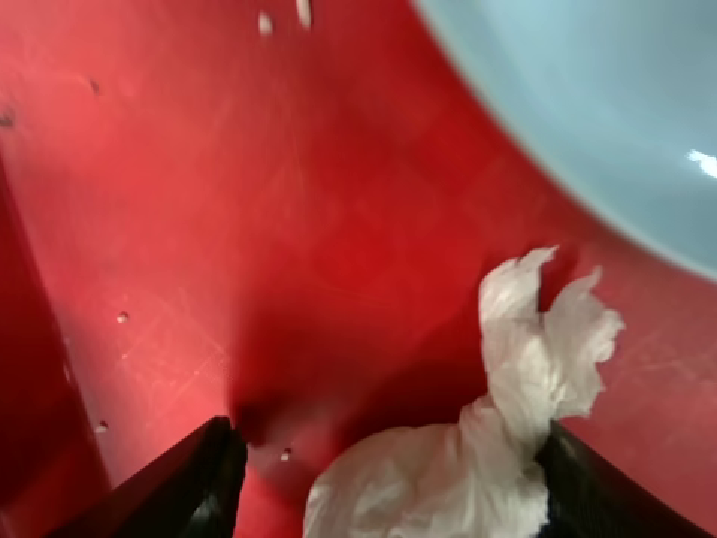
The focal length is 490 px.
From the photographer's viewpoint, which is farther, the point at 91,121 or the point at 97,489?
the point at 97,489

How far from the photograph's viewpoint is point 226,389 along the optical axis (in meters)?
0.101

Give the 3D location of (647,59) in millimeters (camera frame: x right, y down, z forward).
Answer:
(45, -32, 72)

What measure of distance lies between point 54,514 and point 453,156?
0.350 ft

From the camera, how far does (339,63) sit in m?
0.077

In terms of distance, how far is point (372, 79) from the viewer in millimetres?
78

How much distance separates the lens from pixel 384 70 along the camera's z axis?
7.7cm

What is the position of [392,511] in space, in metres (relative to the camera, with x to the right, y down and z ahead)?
(0.006, 0.044, 0.088)

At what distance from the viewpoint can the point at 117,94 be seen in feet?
0.260

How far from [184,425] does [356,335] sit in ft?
0.139

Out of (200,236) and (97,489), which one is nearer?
(200,236)

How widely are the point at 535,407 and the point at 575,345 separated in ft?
0.044

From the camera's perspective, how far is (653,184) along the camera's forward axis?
0.074 meters

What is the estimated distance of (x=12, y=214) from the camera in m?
0.087

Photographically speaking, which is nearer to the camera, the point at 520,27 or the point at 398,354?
the point at 520,27

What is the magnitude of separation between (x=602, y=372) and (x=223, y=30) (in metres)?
0.095

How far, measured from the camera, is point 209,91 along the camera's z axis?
79 millimetres

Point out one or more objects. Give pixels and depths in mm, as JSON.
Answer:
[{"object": "red tray", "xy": [132, 224], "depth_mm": 87}]
